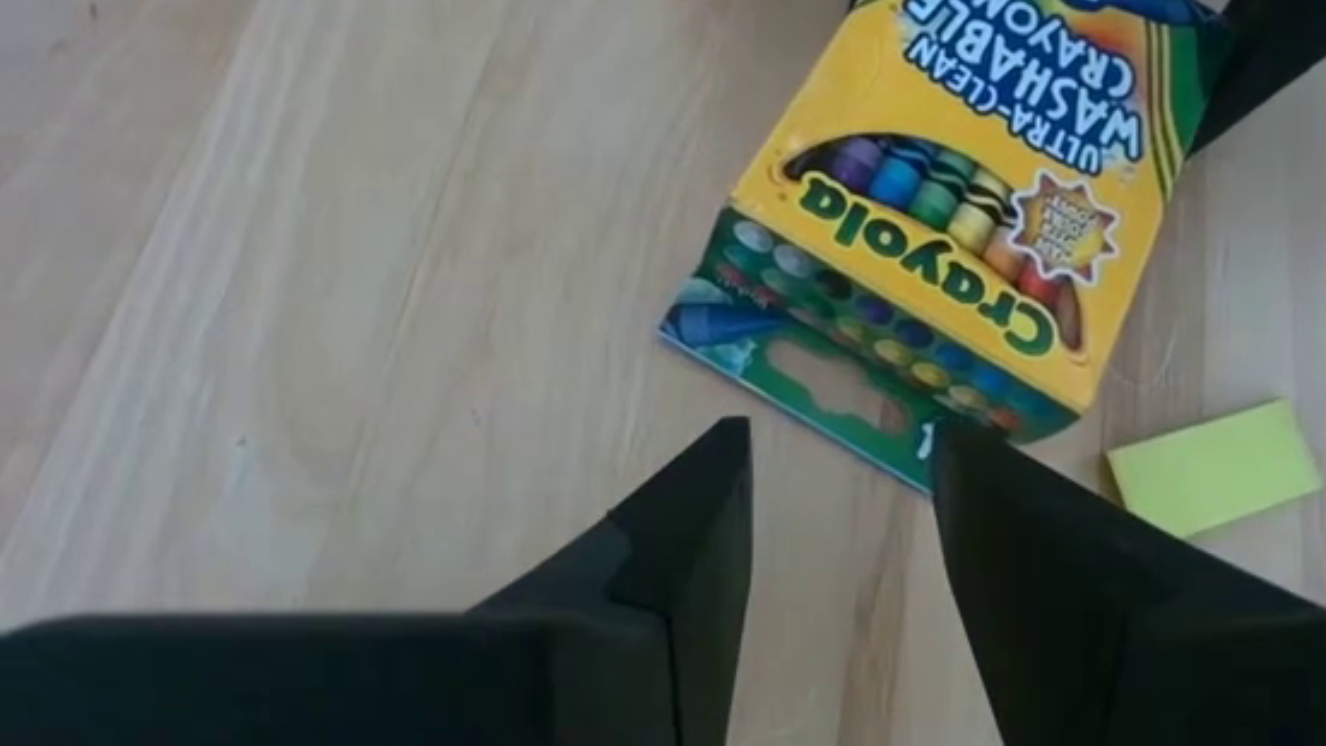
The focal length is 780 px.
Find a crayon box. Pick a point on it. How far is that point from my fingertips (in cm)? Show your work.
Where the fingertips would meet: pixel (848, 456), depth ≈ 11.0 cm
Crayon box: pixel (939, 225), depth ≈ 13.7 cm
Forward = object depth − fingertip depth = 13.7 − 11.0 = 2.7 cm
Right of the fingertips ≈ 1.9 cm
Down from the fingertips ≈ -3.6 cm
Total distance = √(forward² + right² + down²) = √(2.7² + 1.9² + (-3.6)²) = 4.9 cm
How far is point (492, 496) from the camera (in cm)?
13.7
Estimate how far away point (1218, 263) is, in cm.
17.7
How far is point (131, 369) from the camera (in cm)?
13.3
